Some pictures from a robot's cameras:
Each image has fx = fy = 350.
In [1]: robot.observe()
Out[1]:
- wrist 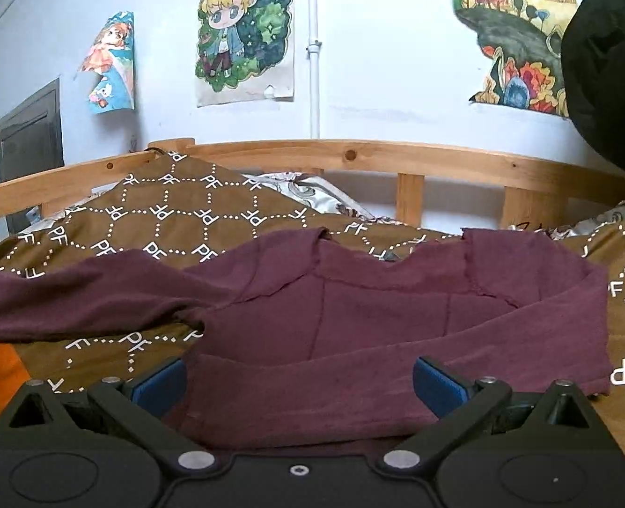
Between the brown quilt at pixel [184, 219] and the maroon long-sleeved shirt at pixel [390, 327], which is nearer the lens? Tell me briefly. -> The maroon long-sleeved shirt, by the look of it.
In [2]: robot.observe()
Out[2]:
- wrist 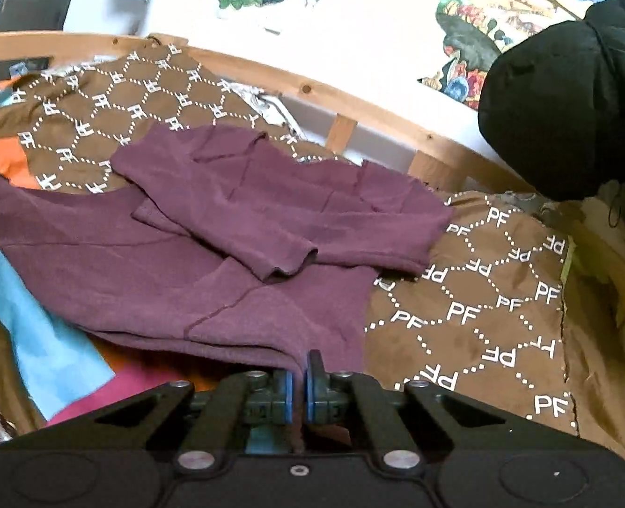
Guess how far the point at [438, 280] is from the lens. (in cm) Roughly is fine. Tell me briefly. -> 39 centimeters, roughly.
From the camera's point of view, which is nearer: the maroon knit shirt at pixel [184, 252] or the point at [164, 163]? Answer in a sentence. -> It's the maroon knit shirt at pixel [184, 252].
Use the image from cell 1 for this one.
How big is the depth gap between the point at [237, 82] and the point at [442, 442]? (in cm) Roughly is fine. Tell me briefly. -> 64 centimeters farther.
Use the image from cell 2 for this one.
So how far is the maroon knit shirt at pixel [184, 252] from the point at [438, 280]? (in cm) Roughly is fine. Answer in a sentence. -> I'd say 28 centimeters.
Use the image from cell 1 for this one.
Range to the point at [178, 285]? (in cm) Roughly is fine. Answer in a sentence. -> The point at [178, 285] sits about 39 centimeters away.
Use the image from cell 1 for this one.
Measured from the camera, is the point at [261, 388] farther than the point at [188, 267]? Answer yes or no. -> No.
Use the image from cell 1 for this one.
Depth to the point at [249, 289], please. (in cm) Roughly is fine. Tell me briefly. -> 41 centimeters.
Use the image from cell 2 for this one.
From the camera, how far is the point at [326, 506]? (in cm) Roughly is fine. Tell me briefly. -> 4 centimeters or so.
